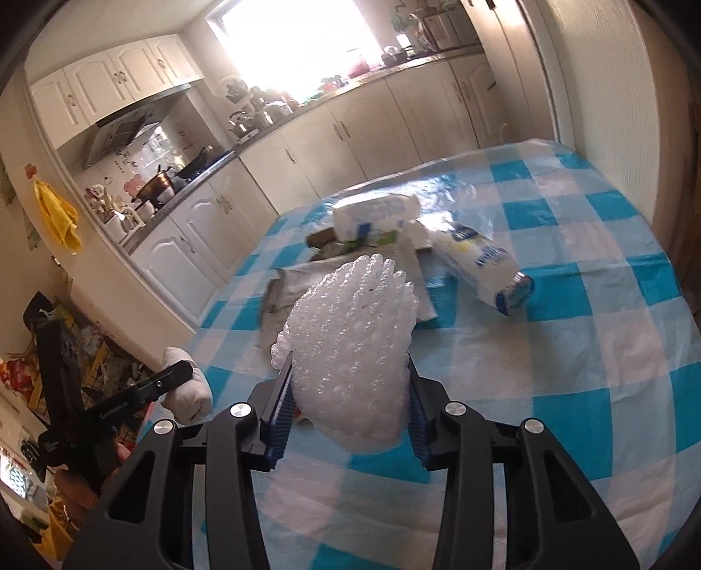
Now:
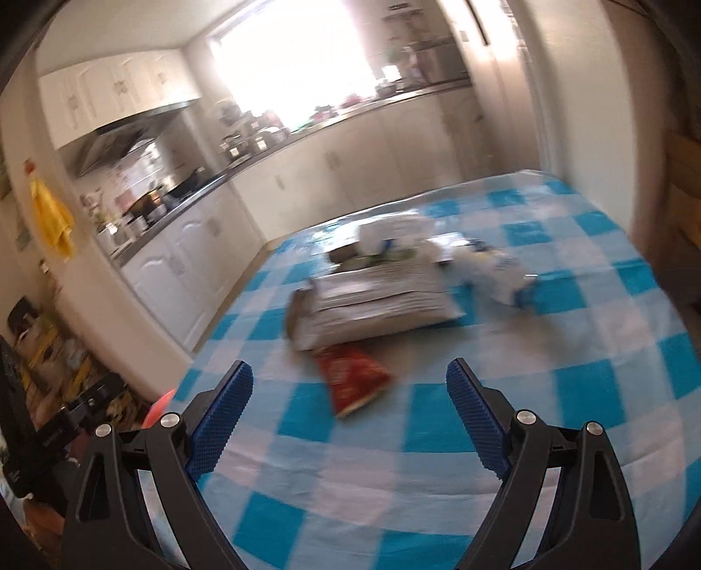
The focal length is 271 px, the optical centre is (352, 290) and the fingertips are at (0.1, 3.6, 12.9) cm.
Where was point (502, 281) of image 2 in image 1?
[484, 279]
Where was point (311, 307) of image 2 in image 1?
[277, 301]
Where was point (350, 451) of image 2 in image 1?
[301, 459]
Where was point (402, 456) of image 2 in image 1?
[346, 472]
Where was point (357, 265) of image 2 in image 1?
[334, 251]
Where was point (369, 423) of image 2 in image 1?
[321, 432]
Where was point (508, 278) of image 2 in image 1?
[491, 276]
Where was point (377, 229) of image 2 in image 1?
[349, 213]
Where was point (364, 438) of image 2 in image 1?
[315, 447]
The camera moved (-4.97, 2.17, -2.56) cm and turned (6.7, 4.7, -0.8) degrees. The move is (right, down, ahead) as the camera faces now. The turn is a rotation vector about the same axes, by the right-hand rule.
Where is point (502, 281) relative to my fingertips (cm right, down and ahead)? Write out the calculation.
In image 1: (484, 279)
Lens distortion: too large to triangulate
Estimated depth ≈ 20.2 cm
Right of the camera ≈ 12.6 cm
Down from the camera ≈ -0.8 cm
From the fingertips = (right, down, depth) - fingertips = (12.6, -0.8, 20.2) - (0.1, 3.6, 12.9) = (12.5, -4.4, 7.3) cm
If I closed now, would that point be between the fingertips? no
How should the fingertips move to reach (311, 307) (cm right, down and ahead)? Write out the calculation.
In image 1: (277, 301)
Lens distortion: small
Corrected for the turn = (277, 301) rotated by (-6.7, -4.7, 0.8) degrees = (251, 333)
Shift in x = 251 - 311 = -60 px
Pixels from centre = 251 - 352 = -101 px
Depth = (focal length × move right - pixels from centre × move ahead) / shift = (271 × (-4.97) - (-101) × (-2.56)) / (-60) = (-1346.87 - 258.56) / (-60) = -1605.43 / (-60) = 26.8 cm
Right of the camera = (x - centre x) × depth / focal length = (311 - 352) × 26.8 / 271 = -4.1 cm
Down from the camera = (y - centre y) × depth / focal length = (307 - 290) × 26.8 / 271 = 1.7 cm
From the fingertips = (right, down, depth) - fingertips = (-4.1, 1.7, 26.8) - (0.1, 3.6, 12.9) = (-4.2, -1.9, 13.9) cm
If I closed now, would that point be between the fingertips? no
